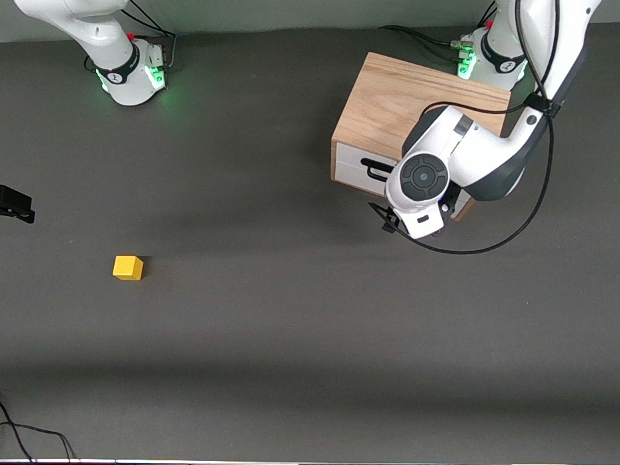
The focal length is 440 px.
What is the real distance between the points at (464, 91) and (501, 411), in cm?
71.2
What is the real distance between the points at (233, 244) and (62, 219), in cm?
46.4
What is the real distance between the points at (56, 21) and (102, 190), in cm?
41.4
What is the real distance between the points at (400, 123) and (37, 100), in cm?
106.3
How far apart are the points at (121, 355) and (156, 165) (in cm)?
50.2
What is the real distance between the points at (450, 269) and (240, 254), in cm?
51.6
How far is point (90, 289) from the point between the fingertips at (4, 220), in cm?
40.1
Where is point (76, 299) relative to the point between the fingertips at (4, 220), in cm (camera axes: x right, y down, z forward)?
-6.9, 18.7, 36.0
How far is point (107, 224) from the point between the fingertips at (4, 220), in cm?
42.8
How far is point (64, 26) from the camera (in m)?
0.998
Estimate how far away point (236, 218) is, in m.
1.130
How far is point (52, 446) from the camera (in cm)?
95.6
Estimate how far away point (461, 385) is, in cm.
96.6
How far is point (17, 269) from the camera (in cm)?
110.5
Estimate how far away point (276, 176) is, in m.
1.169
